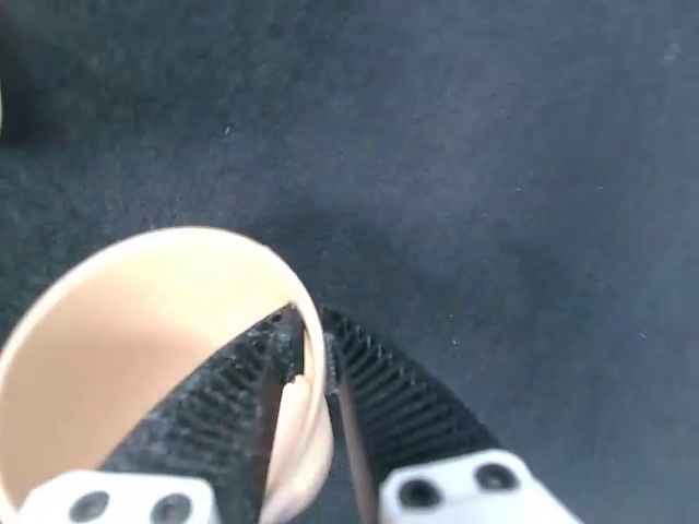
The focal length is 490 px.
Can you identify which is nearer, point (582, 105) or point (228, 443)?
point (228, 443)

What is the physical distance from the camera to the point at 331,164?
7.38 inches

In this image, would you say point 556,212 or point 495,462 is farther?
point 556,212

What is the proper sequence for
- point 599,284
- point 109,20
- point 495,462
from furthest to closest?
point 599,284 → point 109,20 → point 495,462

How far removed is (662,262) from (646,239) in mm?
15

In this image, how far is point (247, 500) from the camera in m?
0.085

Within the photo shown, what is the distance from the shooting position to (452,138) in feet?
0.647

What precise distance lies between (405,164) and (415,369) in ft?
0.353

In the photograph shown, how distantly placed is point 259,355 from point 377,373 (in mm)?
27

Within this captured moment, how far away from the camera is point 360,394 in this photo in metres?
0.101

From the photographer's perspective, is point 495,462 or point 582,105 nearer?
point 495,462

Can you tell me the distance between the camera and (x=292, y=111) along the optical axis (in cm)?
18.1

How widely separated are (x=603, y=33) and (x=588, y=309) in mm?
119

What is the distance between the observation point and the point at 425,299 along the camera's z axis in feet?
0.694

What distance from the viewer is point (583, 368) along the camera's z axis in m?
0.237

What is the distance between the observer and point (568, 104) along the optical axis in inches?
8.02

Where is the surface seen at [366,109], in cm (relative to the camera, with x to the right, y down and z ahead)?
(0.9, -5.5, 18.7)

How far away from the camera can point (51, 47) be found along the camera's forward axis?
15.8cm

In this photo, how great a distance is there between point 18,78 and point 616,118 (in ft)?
0.735

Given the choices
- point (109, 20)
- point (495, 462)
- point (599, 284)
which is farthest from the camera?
point (599, 284)

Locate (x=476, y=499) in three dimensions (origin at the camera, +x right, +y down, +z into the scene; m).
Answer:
(0.020, 0.037, 0.076)

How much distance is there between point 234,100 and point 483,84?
0.315 feet

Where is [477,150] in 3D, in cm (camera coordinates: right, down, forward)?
(5.4, -4.2, 20.1)
